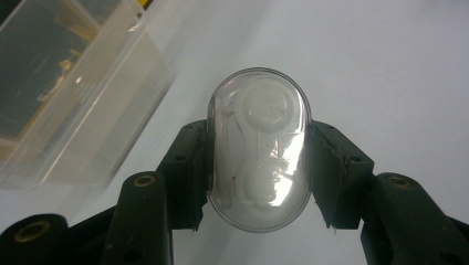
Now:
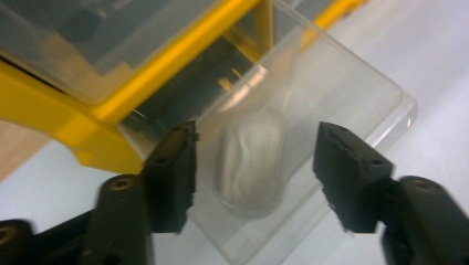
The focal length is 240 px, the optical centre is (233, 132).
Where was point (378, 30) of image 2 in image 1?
out of view
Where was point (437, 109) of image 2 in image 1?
[254, 32]
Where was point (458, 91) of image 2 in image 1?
[267, 12]
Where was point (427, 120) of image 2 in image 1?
[248, 43]
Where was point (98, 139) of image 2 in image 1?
out of view
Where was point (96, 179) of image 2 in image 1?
out of view
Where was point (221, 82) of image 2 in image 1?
[63, 64]
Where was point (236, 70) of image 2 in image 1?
[74, 49]
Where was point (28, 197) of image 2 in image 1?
out of view
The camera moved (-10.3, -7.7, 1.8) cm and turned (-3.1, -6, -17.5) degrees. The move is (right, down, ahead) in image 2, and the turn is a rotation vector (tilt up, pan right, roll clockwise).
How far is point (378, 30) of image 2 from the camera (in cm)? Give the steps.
Match in image 1: out of view, so can't triangulate
Estimated depth ≈ 23.7 cm
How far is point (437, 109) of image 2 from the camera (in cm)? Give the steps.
Match in image 1: (254, 32)
Lens distortion: small
With the camera's turn undone = (254, 32) rotated by (3.1, 6, 17.5) degrees = (313, 30)
Disparity in x = 313 − 437 = -124 px
Pixels from centre = 313 − 233 = 80 px
Depth = (focal length × move right − pixels from centre × move ahead) ÷ disparity = (240 × (-10.3) − 80 × 1.8) ÷ (-124) = (-2472 − 144) ÷ (-124) = -2616 ÷ (-124) = 21.1 cm
